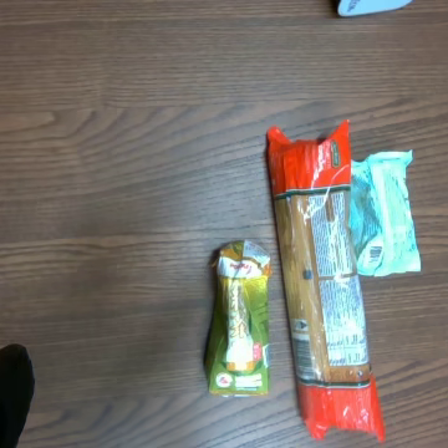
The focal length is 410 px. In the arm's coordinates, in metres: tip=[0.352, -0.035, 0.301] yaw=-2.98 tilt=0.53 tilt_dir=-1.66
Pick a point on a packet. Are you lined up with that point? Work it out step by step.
Packet: at (309, 163)
Where the gripper would land: (190, 276)
Error right in the image ≈ 0.105 m
Error up in the image ≈ 0.107 m
Image right, in the arm's axes = (cos(yaw), sin(yaw)) = (cos(-2.98), sin(-2.98)) = (-0.987, -0.161)
Image up, in the arm's axes = (-sin(yaw), cos(yaw)) = (0.161, -0.987)
Move = error right × image right + error up × image up = 0.105 × (-0.987, -0.161) + 0.107 × (0.161, -0.987) = (-0.086, -0.123) m
Target = tip + move = (0.352, -0.035) + (-0.086, -0.123) = (0.266, -0.158) m
Distance to move = √((-0.086)² + (-0.123)²) = 0.150 m
Lined up (within 0.02 m)? 0.150 ≥ 0.02, so no
